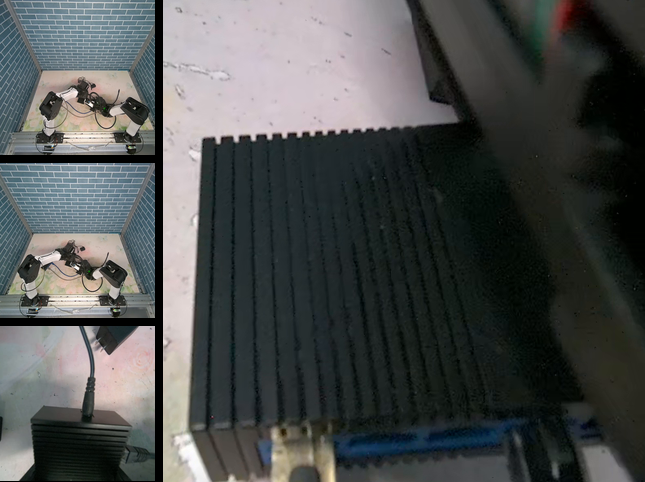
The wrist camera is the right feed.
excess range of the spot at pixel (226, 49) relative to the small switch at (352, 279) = 87 mm
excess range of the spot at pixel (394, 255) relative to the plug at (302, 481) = 24 mm
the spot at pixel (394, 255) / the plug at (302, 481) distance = 44 mm
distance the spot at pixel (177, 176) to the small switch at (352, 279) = 81 mm
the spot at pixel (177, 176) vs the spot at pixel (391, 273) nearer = the spot at pixel (391, 273)
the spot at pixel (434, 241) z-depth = 115 mm
